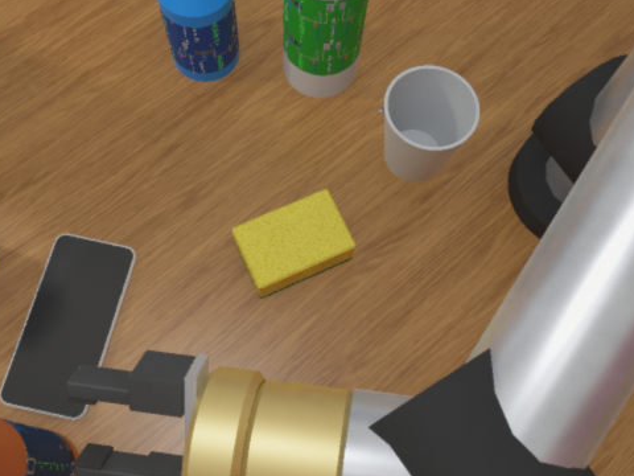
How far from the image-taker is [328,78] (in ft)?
2.205

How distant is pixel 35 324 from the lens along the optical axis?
23.89 inches

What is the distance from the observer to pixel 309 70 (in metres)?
0.662

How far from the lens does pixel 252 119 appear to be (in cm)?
69.2

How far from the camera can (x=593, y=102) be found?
1.796 feet

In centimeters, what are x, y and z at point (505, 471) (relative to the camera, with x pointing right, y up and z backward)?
(8.5, -10.5, -31.1)

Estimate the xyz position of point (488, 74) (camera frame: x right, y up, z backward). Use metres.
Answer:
(0.178, 0.169, -0.722)

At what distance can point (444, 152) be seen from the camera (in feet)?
1.953

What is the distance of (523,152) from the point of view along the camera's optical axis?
2.146 ft

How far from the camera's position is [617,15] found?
2.474 feet

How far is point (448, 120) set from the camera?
654 mm
